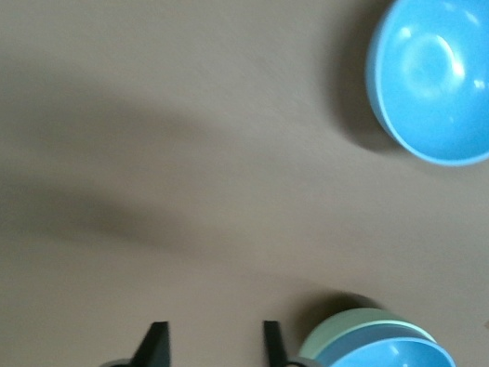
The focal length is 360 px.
gripper line to the sky-blue bowl located at (450, 63), vertical (wrist cam) (millimetres; positive means down): -159
the sky-blue bowl located at (450, 63) L-R distance from jaws (millimetres; positive means right): 171
the green bowl located at (350, 321) left-right relation to gripper: right
the sky-blue bowl located at (450, 63) depth (from camera) (millimetres): 271
